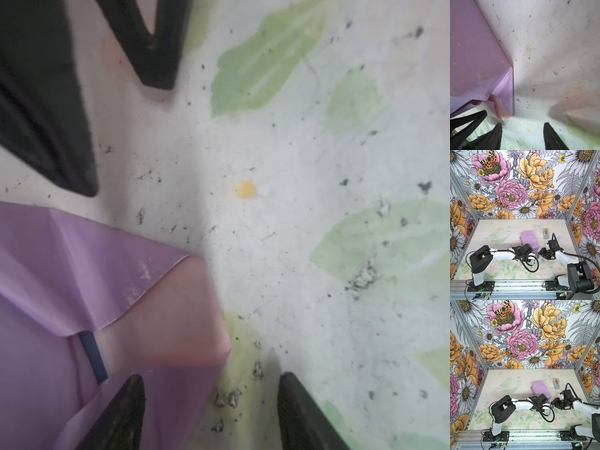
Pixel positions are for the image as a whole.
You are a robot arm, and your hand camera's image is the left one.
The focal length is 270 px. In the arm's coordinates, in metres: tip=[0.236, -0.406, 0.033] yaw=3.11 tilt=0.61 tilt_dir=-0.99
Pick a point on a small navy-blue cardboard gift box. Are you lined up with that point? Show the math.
Small navy-blue cardboard gift box: at (93, 355)
Where the gripper would land if lowered straight down: (227, 370)
Gap right in the image ≈ -0.059 m
Gap up in the image ≈ 0.001 m
Image right, in the arm's axes = (cos(yaw), sin(yaw)) = (cos(3.11), sin(3.11)) = (-1.000, 0.032)
Image up, in the arm's axes = (-sin(yaw), cos(yaw)) = (-0.032, -1.000)
Move = gap right × image right + gap up × image up = -0.059 × (-1.000, 0.032) + 0.001 × (-0.032, -1.000) = (0.059, -0.003) m
New position = tip + move = (0.236, -0.406) + (0.059, -0.003) = (0.295, -0.409) m
Distance to move = √(0.059² + (-0.003)²) = 0.059 m
Lined up (within 0.02 m)? 0.059 ≥ 0.02, so no
